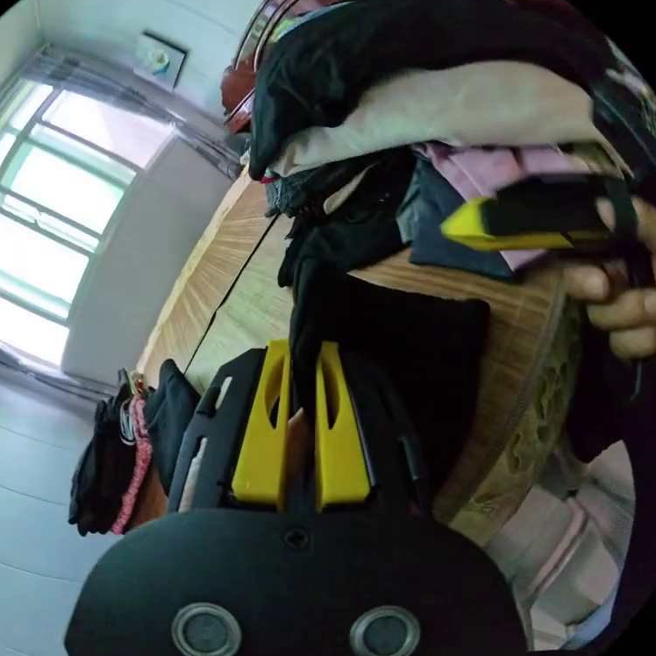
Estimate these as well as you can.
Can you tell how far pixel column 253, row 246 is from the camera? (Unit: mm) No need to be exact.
~825 mm.
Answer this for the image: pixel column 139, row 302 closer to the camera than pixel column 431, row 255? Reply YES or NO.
NO.
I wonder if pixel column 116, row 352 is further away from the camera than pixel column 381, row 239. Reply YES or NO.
YES.
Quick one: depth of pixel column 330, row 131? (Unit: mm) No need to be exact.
~427 mm.
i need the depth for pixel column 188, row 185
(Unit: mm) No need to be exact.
~1916 mm.
